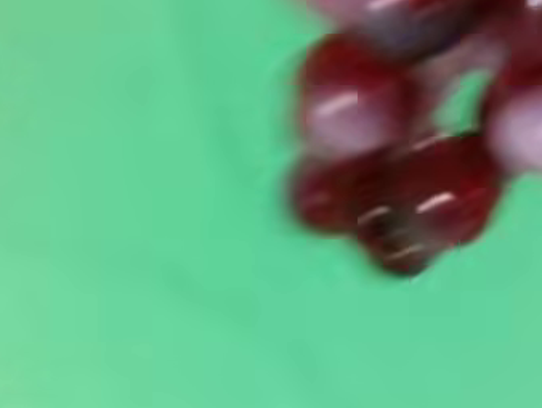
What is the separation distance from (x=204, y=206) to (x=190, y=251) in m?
0.019

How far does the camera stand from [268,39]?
393 mm

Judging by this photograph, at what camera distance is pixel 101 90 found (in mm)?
395

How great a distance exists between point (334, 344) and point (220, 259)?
5.8 centimetres

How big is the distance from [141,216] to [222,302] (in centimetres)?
4.7

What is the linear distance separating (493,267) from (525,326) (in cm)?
2.8

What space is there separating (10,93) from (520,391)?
23.8 centimetres

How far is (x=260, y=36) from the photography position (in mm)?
393

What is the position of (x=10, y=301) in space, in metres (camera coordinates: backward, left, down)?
(-0.401, 0.103, 0.039)

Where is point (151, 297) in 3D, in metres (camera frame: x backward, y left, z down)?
(-0.399, 0.048, 0.038)

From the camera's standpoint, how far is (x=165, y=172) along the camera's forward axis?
0.397 metres

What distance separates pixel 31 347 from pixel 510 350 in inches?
7.65

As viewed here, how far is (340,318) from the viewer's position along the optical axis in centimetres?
39.8

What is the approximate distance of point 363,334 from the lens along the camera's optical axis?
399 mm

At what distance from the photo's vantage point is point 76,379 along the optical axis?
402 millimetres

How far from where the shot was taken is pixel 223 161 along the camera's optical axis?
1.300 ft

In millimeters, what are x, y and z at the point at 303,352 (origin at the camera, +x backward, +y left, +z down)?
(-400, -13, 61)

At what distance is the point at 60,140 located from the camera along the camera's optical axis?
39.7 cm
